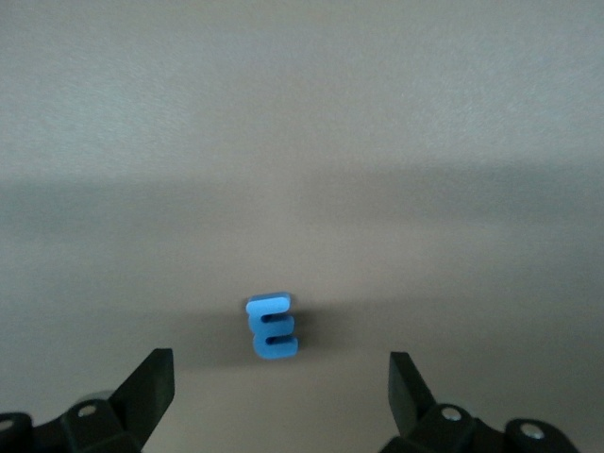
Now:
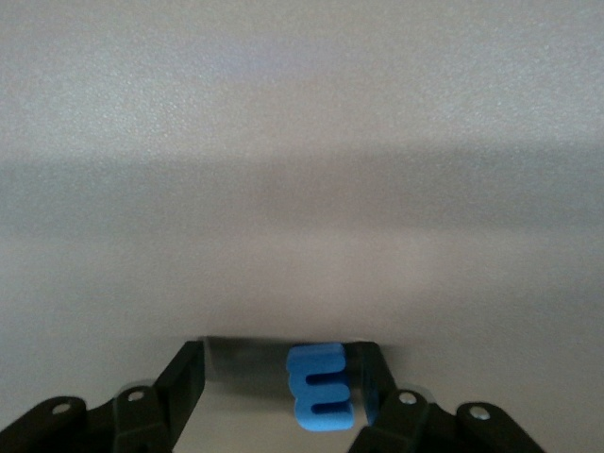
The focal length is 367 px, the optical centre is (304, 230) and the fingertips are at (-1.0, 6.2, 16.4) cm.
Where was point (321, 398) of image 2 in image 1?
[272, 333]
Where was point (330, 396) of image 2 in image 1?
[279, 331]
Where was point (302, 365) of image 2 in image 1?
[258, 308]
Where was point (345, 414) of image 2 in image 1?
[291, 345]
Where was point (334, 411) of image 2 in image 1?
[282, 343]
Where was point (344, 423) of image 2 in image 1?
[290, 351]
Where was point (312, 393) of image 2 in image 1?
[266, 329]
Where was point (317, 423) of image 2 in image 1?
[270, 352]
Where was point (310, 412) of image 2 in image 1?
[265, 344]
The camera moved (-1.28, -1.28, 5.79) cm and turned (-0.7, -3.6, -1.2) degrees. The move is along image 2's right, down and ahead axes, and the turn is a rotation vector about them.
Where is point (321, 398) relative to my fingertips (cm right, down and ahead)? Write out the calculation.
Same point in image 1: (272, 333)
Lens distortion: small
Corrected for the turn = (272, 333) rotated by (0.7, 3.6, 1.2) degrees = (293, 327)
Shift in y = 327 - 398 = -71 px
Pixels from centre = 327 - 230 = 97 px
Depth = (focal length × move down - pixels from centre × move ahead) / shift = (367 × (-1.28) - 97 × 5.79) / (-71) = (-469.76 - 561.63) / (-71) = -1031.39 / (-71) = 14.5 cm
Right of the camera = (x - centre x) × depth / focal length = (321 - 304) × 14.5 / 367 = 0.7 cm
Down from the camera = (y - centre y) × depth / focal length = (398 - 230) × 14.5 / 367 = 6.6 cm
Offset = (right, down, depth) - fingertips = (0.7, 6.6, 14.5) - (-1.0, 6.2, 16.4) = (1.7, 0.4, -1.9) cm
Between the fingers? yes
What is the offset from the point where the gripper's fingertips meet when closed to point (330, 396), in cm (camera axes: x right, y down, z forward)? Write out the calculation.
Same point in image 1: (279, 331)
Lens distortion: small
Corrected for the turn = (279, 331) rotated by (0.7, 3.6, 1.2) degrees = (300, 326)
Shift in y = 326 - 396 = -70 px
Pixels from centre = 326 - 230 = 96 px
Depth = (focal length × move down - pixels from centre × move ahead) / shift = (367 × (-1.28) - 96 × 5.79) / (-70) = (-469.76 - 555.84) / (-70) = -1025.6 / (-70) = 14.7 cm
Right of the camera = (x - centre x) × depth / focal length = (330 - 304) × 14.7 / 367 = 1.0 cm
Down from the camera = (y - centre y) × depth / focal length = (396 - 230) × 14.7 / 367 = 6.6 cm
Offset = (right, down, depth) - fingertips = (1.0, 6.6, 14.7) - (-1.0, 6.2, 16.4) = (2.0, 0.4, -1.7) cm
Between the fingers? maybe
